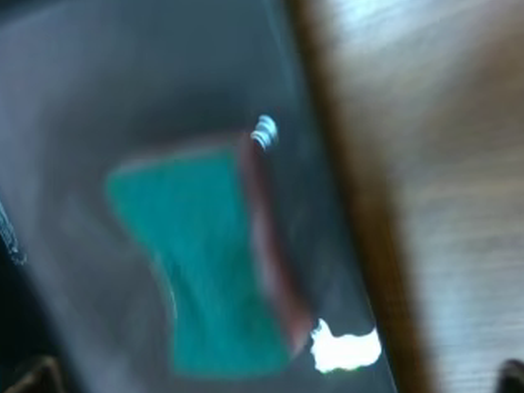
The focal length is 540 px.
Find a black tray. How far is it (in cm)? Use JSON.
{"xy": [108, 52], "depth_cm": 21.6}
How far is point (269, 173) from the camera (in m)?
0.213
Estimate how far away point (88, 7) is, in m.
0.212
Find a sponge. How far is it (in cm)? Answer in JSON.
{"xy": [186, 193], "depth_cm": 21.1}
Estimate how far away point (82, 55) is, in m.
0.220
